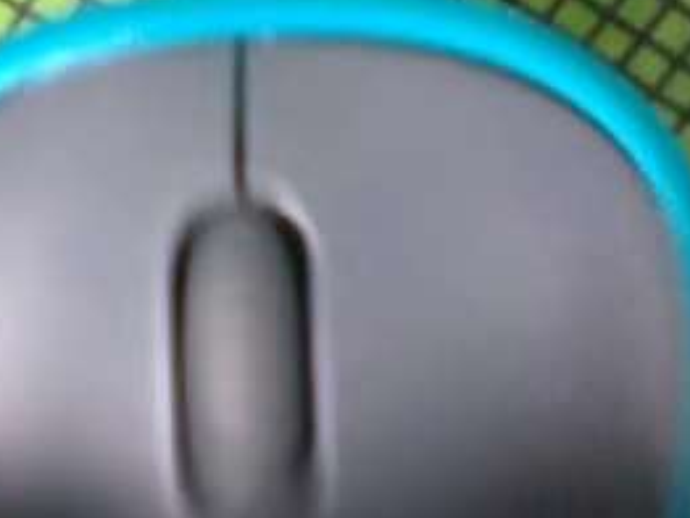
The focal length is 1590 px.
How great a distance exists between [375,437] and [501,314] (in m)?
0.012

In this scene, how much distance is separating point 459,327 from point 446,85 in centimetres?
1.7

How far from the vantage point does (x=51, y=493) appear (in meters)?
0.110

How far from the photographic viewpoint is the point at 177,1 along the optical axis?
11.6 cm

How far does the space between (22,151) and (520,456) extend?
41mm

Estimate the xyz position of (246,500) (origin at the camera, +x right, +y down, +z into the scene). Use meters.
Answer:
(-0.007, 0.016, 0.109)

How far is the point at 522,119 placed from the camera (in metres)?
0.114

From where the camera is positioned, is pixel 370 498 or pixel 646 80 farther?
pixel 646 80

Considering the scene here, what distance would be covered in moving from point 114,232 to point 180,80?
1.2cm

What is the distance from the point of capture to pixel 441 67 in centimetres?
11.3

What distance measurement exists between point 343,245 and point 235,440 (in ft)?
0.050

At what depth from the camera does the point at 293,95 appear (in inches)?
4.40

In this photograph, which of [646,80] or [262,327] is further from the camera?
[646,80]

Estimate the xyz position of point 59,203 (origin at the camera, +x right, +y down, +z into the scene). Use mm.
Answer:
(-20, -4, 111)

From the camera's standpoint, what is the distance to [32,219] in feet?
0.365

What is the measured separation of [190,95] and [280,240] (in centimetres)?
1.2

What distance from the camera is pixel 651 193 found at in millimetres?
117

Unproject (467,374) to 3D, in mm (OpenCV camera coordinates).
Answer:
(8, 8, 111)

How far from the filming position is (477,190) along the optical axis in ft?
0.369

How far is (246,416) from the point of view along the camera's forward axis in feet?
0.357
